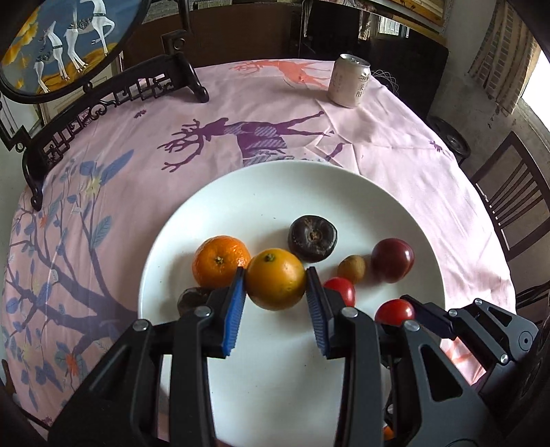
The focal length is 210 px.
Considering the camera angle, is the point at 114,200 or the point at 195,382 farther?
the point at 114,200

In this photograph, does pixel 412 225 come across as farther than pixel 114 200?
No

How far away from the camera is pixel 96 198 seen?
199 millimetres

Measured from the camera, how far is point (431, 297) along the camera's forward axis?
14.2cm

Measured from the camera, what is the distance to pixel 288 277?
105 mm

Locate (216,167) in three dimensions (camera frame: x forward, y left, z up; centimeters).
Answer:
(22.4, 6.5, 5.7)

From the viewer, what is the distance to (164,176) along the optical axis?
0.701ft

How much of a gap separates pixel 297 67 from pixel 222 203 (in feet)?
1.38

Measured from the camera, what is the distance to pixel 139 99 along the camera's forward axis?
1.044 ft

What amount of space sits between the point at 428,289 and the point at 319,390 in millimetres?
129

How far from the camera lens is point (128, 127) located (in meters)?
0.27

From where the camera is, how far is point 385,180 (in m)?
0.23

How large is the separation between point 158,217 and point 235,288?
0.14m

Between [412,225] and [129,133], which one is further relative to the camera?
[129,133]

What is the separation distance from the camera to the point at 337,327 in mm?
72

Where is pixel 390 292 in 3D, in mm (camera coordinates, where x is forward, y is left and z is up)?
(165, -106, -68)

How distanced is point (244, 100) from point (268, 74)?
13.4 cm

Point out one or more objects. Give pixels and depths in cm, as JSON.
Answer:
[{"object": "white plate", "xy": [241, 206], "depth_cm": 18.7}]
